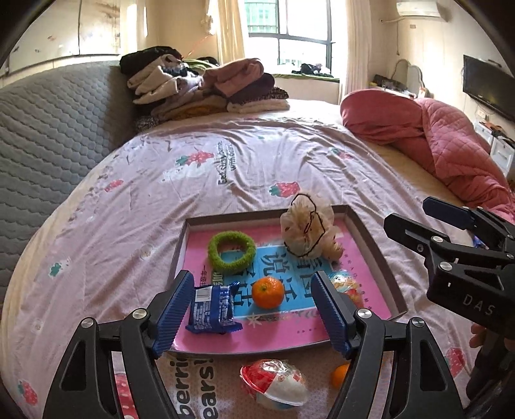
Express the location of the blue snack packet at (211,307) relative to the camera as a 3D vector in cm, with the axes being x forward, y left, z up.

(21.4, 5.0, -10.1)

